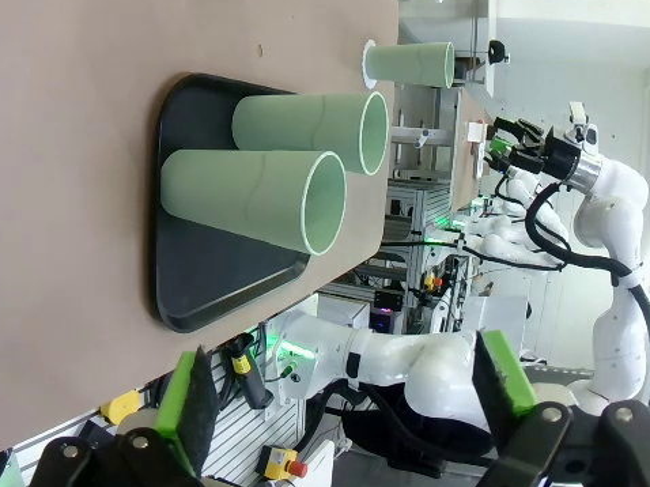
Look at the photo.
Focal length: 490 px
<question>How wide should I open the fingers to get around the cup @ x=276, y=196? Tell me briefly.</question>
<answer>Close to 7.1 centimeters.</answer>
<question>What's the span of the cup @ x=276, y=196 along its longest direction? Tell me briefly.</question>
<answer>Approximately 17.0 centimeters.</answer>
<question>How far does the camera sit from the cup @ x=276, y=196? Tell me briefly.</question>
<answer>Estimated at 37.4 centimeters.</answer>
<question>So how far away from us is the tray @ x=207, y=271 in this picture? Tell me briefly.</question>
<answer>Somewhere near 52.2 centimeters.</answer>
